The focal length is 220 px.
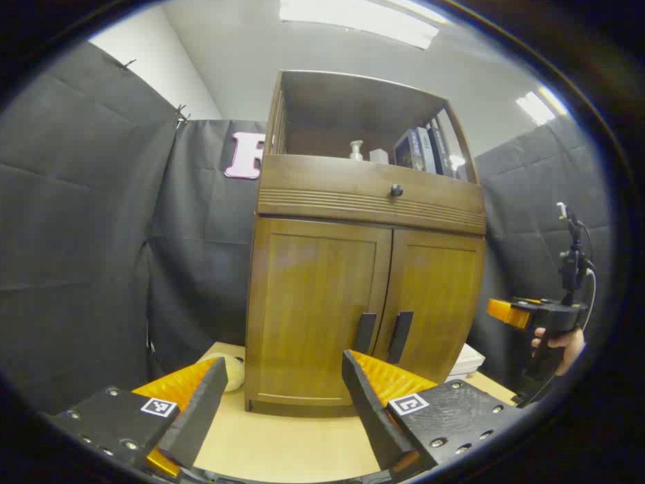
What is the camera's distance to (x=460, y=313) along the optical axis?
1.552 feet

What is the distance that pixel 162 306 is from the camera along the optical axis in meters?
0.82

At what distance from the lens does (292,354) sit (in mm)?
434

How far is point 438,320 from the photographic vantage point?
0.46 meters

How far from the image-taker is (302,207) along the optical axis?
1.459 ft

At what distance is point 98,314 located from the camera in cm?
42.9

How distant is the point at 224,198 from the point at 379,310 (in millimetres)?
860

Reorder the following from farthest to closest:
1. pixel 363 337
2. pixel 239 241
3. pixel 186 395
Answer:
1. pixel 239 241
2. pixel 363 337
3. pixel 186 395

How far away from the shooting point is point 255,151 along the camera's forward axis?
3.342 ft

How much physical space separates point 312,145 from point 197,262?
31.09 inches

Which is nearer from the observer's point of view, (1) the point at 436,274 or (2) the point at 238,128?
(1) the point at 436,274

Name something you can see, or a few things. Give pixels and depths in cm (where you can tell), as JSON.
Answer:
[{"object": "round knob", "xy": [396, 190], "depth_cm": 46.0}, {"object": "small bottle", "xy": [356, 149]}, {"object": "wooden shoe cabinet", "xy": [365, 202], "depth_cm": 47.2}, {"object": "light wooden table", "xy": [283, 444]}]

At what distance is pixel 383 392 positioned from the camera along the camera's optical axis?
90 mm

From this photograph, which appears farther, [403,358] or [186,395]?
[403,358]

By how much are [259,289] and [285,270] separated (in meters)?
0.07

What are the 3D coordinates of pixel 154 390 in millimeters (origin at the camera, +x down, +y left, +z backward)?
(93, 85, -66)

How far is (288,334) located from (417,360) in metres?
0.34

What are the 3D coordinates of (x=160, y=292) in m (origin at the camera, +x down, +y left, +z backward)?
(0.280, 0.771, -0.826)
